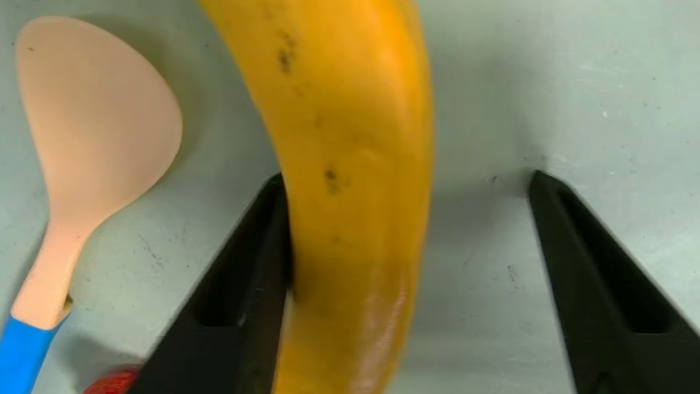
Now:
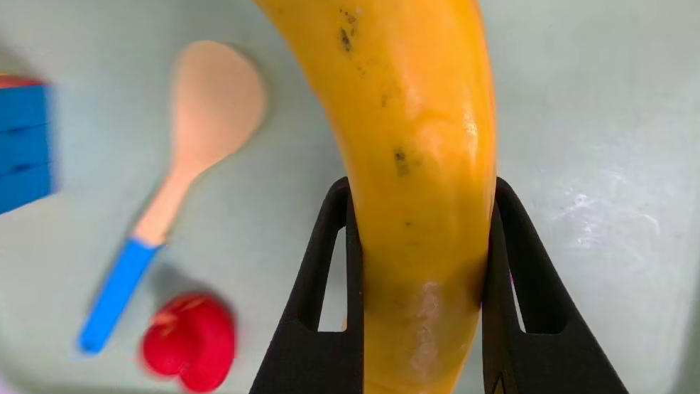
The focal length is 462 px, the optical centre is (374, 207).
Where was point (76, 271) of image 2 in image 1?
out of view
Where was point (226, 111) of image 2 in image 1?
[117, 132]
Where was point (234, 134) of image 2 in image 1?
[139, 166]
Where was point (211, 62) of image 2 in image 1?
[72, 53]
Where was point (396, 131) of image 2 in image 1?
moved
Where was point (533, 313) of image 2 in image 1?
on the gripper
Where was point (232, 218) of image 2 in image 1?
[161, 277]
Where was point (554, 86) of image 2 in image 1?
[665, 67]
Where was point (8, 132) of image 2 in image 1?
out of view
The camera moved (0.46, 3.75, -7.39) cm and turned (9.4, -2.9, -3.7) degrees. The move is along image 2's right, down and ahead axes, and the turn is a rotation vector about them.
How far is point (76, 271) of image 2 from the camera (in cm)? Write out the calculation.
Match in image 1: out of view, so can't triangulate
Depth ≈ 24.4 cm
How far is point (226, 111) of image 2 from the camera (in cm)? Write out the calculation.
Match in image 1: (117, 132)
Lens distortion: small
Without the rotation = (117, 132) rotated by (-9.4, 2.9, 3.7) degrees = (153, 194)
Disparity in y = 194 - 111 = 83 px
Pixels from centre = 194 - 207 = -13 px
Depth = (focal length · move down - pixels from centre · move ahead) / disparity = (462 · 3.75 - (-13) · (-7.39)) / 83 = (1732.5 - 96.07) / 83 = 1636.43 / 83 = 19.7 cm
